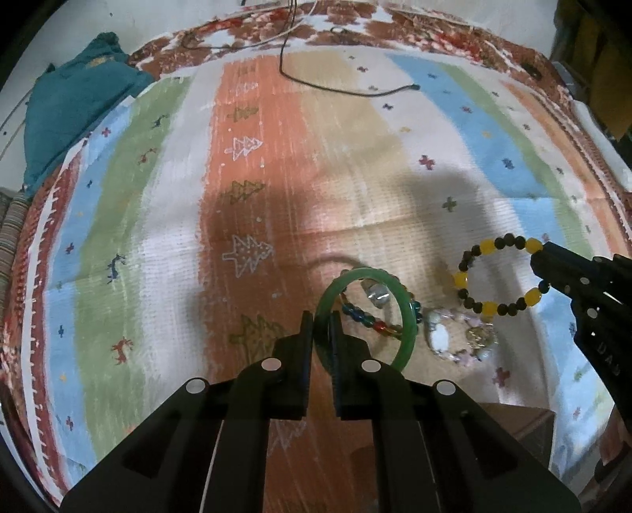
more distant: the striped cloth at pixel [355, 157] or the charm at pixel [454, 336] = the striped cloth
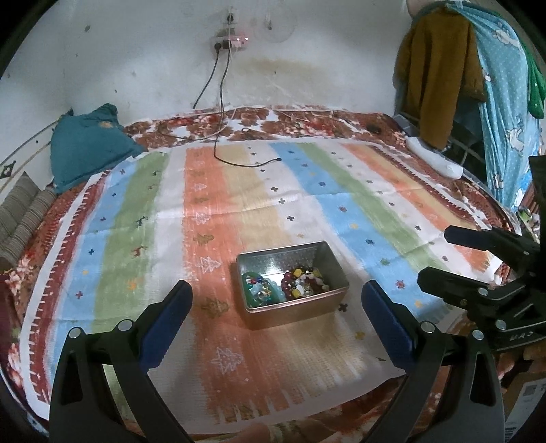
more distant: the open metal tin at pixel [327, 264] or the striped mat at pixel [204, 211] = the striped mat
